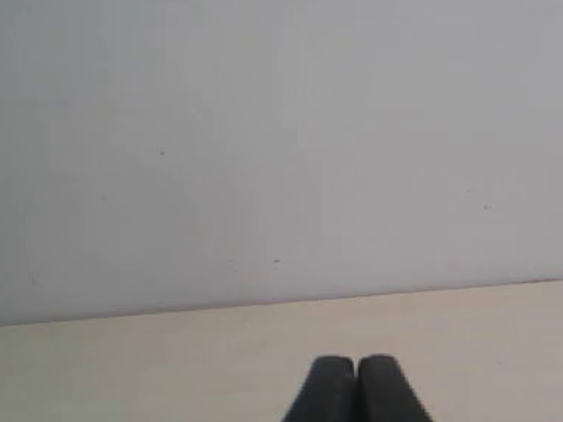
<question>what's the gap in depth from the spot at pixel x=385, y=408 to the spot at pixel x=119, y=62</question>
<answer>roughly 22.8 inches</answer>
<question>Let me know the depth of the spot at pixel x=487, y=82.</question>
<answer>roughly 25.0 inches</answer>
<question>How far does the camera sit from the spot at pixel x=246, y=192?</question>
<answer>roughly 27.8 inches</answer>
<question>Any idea how far the spot at pixel x=34, y=72 is from the spot at pixel x=119, y=62?</question>
<answer>roughly 3.2 inches</answer>
<question>How far is the spot at pixel x=225, y=340 from the spot at pixel x=246, y=192?</question>
<answer>roughly 5.6 inches</answer>
<question>Check whether the distance from the camera to the spot at pixel x=34, y=72 is below 20 inches.</question>
<answer>no</answer>
<question>What's the distance to the spot at pixel x=294, y=75 from the camera position?</question>
<answer>roughly 25.8 inches</answer>
